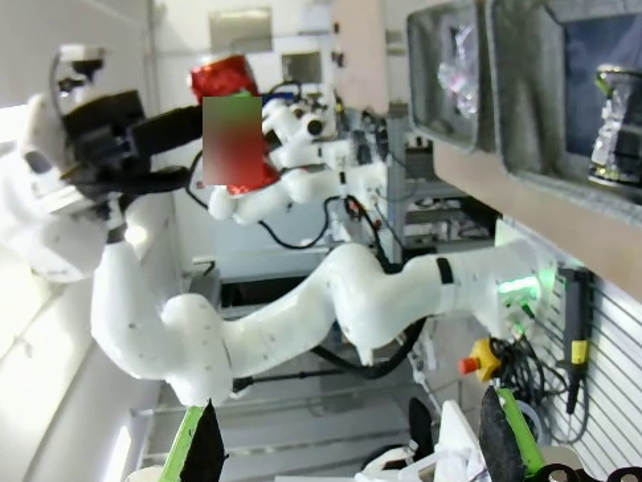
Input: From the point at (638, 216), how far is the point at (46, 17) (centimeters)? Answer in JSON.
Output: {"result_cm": 352.5}
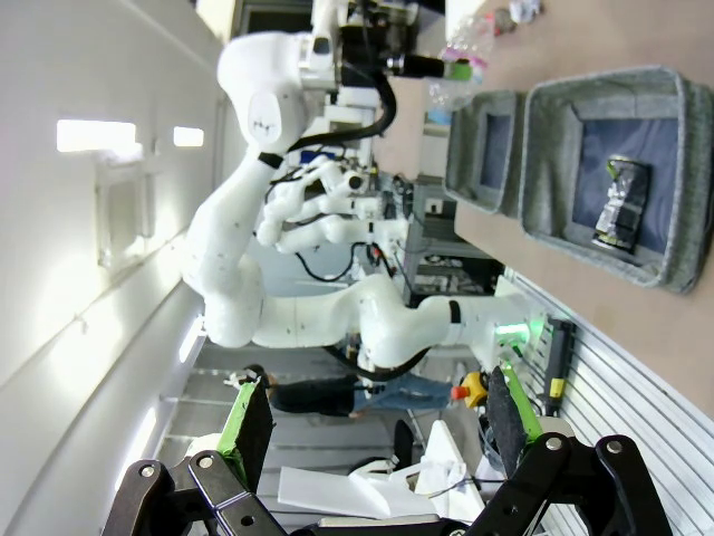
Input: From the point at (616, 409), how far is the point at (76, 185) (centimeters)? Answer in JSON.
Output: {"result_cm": 264.7}
